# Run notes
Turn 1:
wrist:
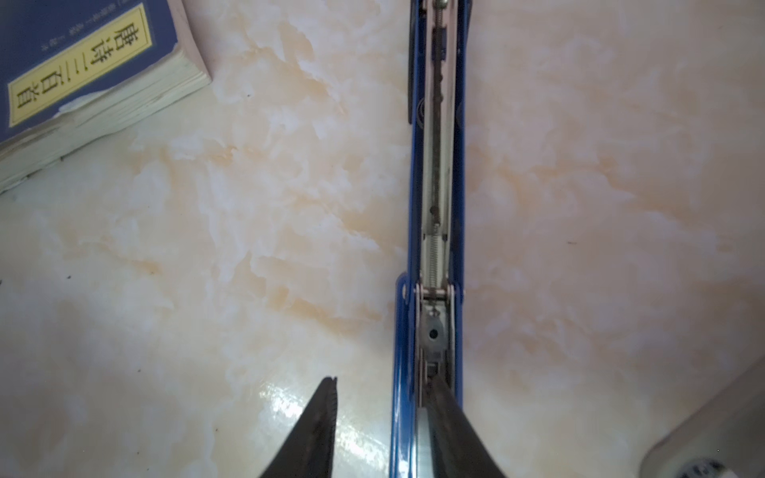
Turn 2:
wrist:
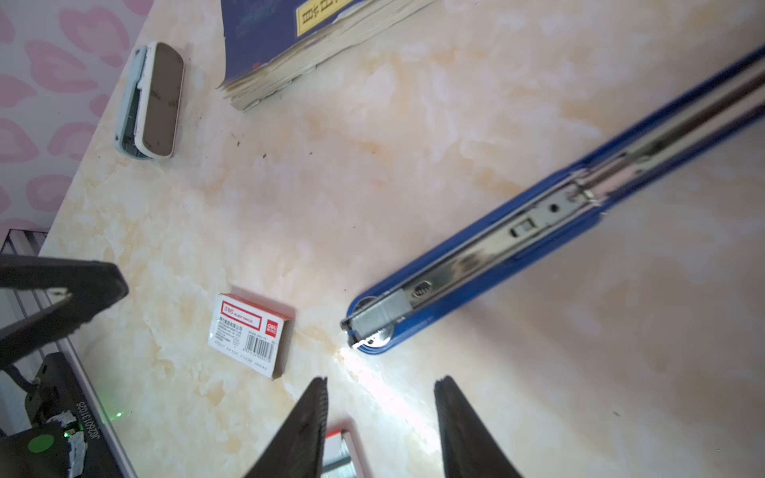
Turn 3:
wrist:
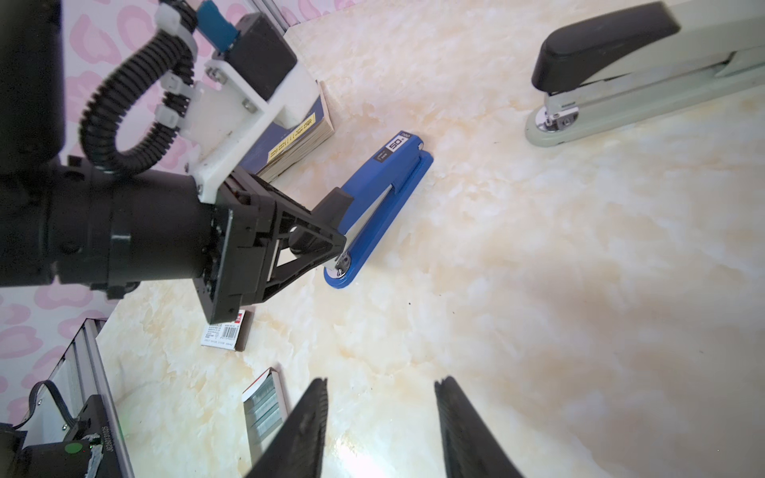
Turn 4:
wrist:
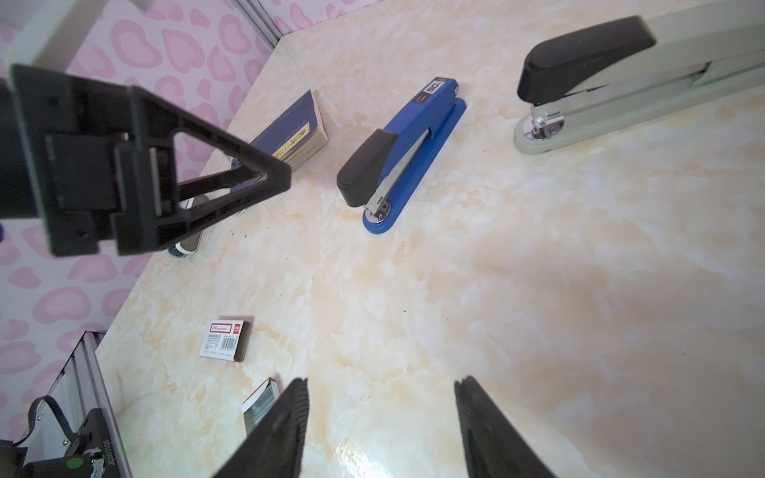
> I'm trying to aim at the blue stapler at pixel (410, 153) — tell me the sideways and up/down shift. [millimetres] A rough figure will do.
32 millimetres right / 41 millimetres up
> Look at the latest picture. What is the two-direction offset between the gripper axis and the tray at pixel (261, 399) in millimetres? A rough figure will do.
109 millimetres left / 150 millimetres down
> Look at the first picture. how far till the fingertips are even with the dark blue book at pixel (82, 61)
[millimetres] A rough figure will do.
About 110 millimetres
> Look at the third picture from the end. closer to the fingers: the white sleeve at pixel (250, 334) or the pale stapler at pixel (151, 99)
The white sleeve
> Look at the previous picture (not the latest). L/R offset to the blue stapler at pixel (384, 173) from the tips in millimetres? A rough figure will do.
7 millimetres right
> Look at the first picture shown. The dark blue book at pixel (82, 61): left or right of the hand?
Left
